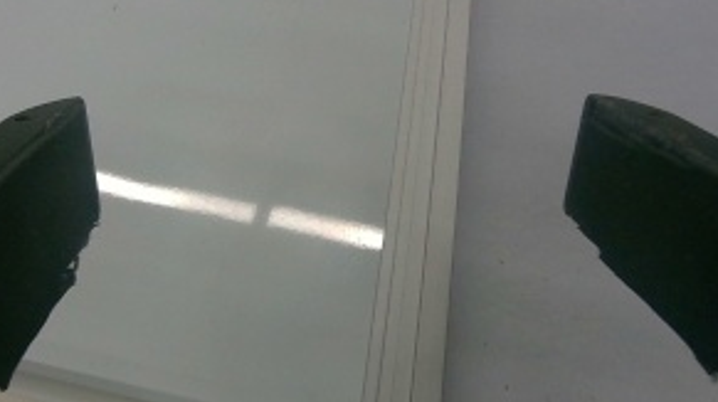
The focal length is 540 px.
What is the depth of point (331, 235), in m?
0.141
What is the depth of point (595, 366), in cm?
12.5
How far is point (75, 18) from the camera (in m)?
0.178
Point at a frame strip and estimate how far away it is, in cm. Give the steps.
Pixel: (430, 114)
Edges: (399, 123), (462, 130)
Apparent size = √((462 − 399)² + (130 − 123)²) = 63 px
True size ≈ 1.7 cm
Depth = focal length × true size / apparent size = 540 × 1.7 / 63 = 14.6 cm
